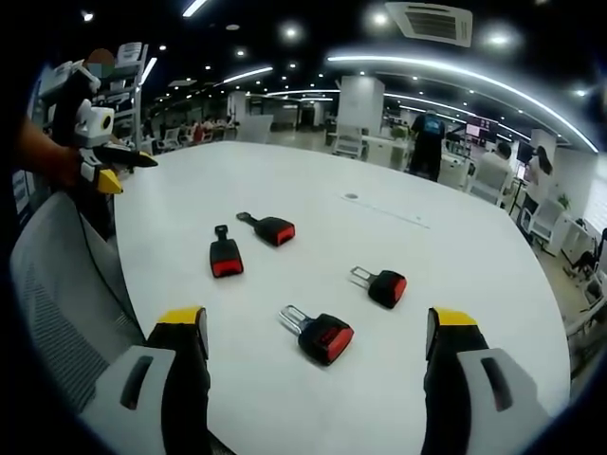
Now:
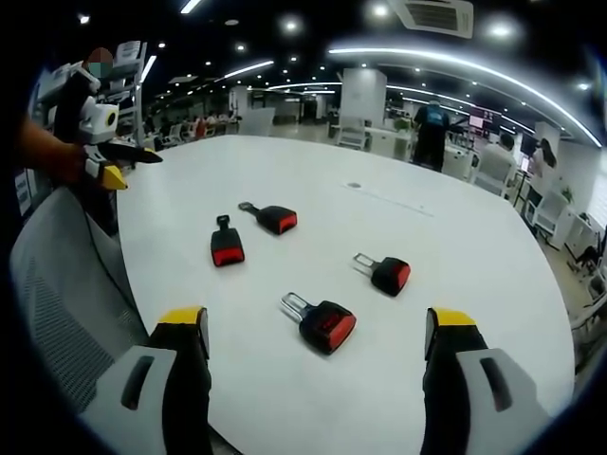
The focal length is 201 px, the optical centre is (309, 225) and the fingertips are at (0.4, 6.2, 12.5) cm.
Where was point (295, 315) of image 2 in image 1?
[294, 327]
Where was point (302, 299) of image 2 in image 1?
[300, 311]
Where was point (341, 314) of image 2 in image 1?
[339, 327]
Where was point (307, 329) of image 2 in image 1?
[306, 341]
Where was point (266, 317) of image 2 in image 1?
[265, 328]
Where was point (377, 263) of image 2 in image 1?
[374, 275]
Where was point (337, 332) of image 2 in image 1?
[335, 344]
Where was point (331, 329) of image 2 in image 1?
[329, 341]
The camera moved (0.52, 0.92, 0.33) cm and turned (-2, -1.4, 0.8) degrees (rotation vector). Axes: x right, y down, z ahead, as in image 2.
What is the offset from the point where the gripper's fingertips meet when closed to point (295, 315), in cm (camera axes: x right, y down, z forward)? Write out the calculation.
In image 1: (294, 327)
Lens distortion: small
Without the rotation = (294, 327) rotated by (2, 1.4, -0.8) degrees = (300, 318)
Disparity in x = 300 - 295 = 5 px, too small to triangulate
Estimated depth ≈ 22.7 cm
Right of the camera ≈ -1.7 cm
Down from the camera ≈ 11.0 cm
From the fingertips = (right, down, depth) - fingertips = (-1.7, 11.0, 22.7) - (0.4, 6.2, 12.5) = (-2.1, 4.8, 10.2) cm
Between the fingers? no
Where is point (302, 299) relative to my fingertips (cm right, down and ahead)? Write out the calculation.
In image 1: (300, 311)
Lens distortion: small
Without the rotation = (300, 311) rotated by (2, 1.4, -0.8) degrees = (306, 303)
Disparity in x = 306 - 302 = 4 px, too small to triangulate
Estimated depth ≈ 24.0 cm
Right of the camera ≈ -0.9 cm
Down from the camera ≈ 9.3 cm
From the fingertips = (right, down, depth) - fingertips = (-0.9, 9.3, 24.0) - (0.4, 6.2, 12.5) = (-1.3, 3.1, 11.5) cm
Between the fingers? no
